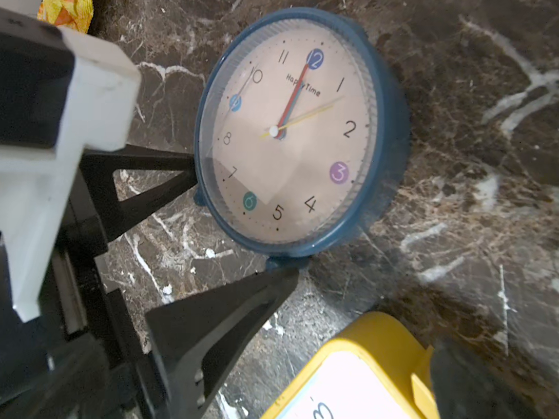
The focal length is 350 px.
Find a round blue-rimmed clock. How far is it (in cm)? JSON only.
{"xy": [301, 142], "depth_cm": 18.3}
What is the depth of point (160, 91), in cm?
31.3
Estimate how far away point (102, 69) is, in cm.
10.1
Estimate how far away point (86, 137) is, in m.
0.107
